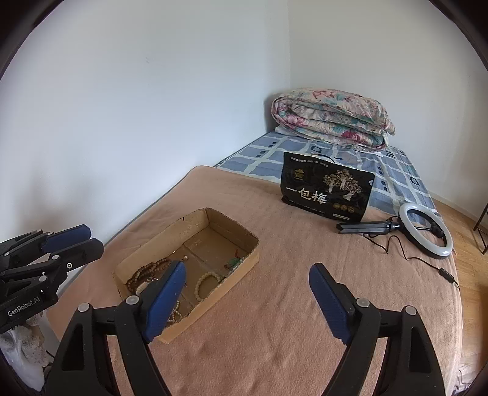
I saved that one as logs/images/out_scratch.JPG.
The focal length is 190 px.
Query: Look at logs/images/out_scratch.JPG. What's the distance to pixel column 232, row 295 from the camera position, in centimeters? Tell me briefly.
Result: Its depth is about 32.1 cm.
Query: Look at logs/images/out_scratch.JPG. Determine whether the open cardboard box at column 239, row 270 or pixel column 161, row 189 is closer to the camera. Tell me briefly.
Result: the open cardboard box at column 239, row 270
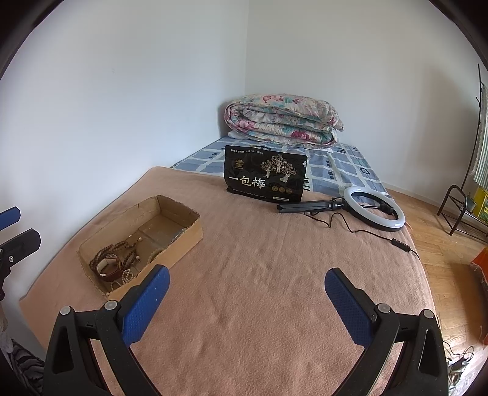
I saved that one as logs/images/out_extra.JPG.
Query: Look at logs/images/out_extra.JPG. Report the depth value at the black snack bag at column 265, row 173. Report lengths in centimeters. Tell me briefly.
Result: The camera is 51.8 cm from the black snack bag at column 265, row 173.
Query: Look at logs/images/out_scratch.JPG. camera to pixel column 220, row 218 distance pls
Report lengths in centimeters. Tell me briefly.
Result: Looks like 41.1 cm.
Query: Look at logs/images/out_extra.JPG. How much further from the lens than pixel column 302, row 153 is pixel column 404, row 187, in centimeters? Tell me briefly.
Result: Around 36.1 cm, I think.
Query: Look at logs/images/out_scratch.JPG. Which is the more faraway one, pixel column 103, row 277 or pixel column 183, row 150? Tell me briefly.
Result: Pixel column 183, row 150 sits farther back.
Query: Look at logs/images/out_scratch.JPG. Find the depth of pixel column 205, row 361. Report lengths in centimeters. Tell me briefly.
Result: Roughly 22.2 cm.
